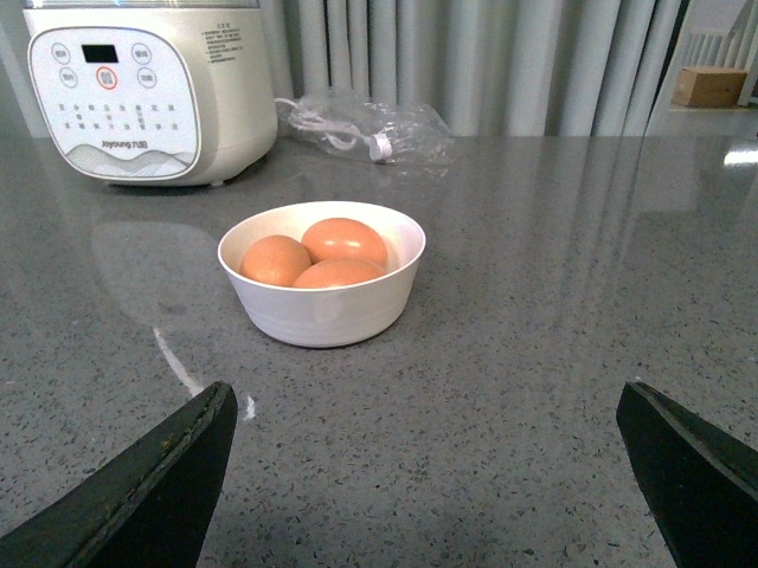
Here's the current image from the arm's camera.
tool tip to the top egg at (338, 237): 0.203 m.
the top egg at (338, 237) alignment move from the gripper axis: Left: 0.035 m, down: 0.049 m.
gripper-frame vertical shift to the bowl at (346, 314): Down: 0.059 m.
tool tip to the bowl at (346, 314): 0.139 m.
